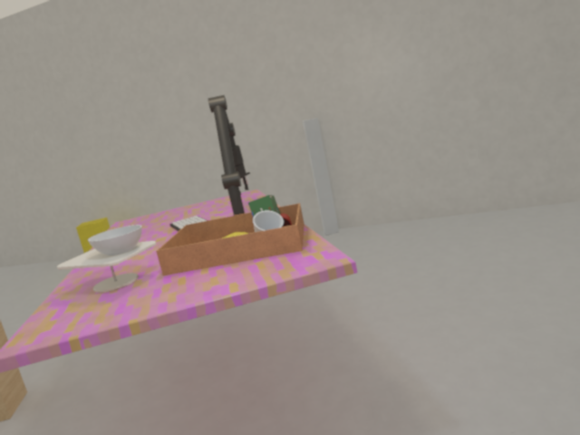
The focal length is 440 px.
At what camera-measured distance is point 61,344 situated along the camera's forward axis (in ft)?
3.053

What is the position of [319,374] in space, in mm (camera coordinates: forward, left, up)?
(1783, -118, -632)

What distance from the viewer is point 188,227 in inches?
59.80

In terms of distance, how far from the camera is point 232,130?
5.890 ft

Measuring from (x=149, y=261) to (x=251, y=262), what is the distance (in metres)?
0.420

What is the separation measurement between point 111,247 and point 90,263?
73 mm

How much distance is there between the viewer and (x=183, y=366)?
2.070 m

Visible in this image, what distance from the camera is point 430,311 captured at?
210.5 cm

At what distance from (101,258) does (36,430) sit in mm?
1097

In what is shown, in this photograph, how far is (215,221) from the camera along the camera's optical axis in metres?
1.509

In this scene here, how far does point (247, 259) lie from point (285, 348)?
3.140 feet

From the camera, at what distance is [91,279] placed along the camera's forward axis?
53.70 inches

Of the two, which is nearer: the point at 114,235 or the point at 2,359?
the point at 2,359

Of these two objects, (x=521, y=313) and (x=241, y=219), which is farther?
(x=521, y=313)

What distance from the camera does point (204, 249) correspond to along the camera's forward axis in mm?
1223

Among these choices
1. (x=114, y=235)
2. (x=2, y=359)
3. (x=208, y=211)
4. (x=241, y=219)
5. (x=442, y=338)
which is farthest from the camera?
(x=208, y=211)

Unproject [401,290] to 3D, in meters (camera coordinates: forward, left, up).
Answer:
(2.396, -0.600, -0.394)
